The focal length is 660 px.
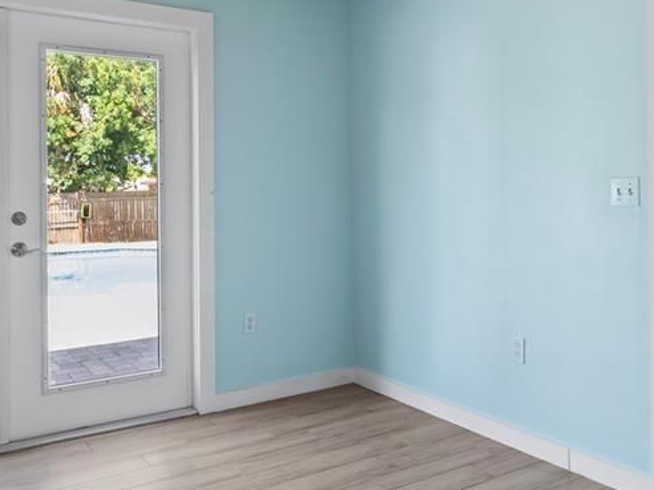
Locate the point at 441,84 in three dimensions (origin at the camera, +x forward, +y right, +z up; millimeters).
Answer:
(3416, 589, 827)

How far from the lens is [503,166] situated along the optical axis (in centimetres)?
310

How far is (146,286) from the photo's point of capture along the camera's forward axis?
345 cm

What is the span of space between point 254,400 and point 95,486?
1178 mm

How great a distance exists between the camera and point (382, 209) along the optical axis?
3871 millimetres

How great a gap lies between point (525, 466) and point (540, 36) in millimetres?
1855

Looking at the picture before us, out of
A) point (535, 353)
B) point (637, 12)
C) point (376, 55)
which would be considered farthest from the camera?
point (376, 55)

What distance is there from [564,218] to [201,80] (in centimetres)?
196

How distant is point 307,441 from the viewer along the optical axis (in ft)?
10.3

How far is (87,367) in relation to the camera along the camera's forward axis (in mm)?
3301

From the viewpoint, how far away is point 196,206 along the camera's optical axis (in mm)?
3539

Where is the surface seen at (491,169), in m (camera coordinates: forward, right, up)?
(3.16, 0.78, 0.36)

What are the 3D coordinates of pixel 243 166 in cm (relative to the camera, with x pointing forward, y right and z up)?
(367, -46, 44)

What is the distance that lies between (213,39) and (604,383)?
2.54m

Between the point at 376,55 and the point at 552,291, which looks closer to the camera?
the point at 552,291

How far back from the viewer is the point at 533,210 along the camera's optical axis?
2.96m

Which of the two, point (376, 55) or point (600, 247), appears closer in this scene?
point (600, 247)

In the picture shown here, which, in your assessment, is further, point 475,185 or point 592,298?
point 475,185

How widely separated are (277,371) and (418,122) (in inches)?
63.5

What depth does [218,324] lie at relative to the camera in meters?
3.62

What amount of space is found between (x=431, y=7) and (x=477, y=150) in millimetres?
836

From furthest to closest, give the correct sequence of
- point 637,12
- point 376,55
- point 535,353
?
point 376,55 → point 535,353 → point 637,12

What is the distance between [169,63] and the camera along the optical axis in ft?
11.4
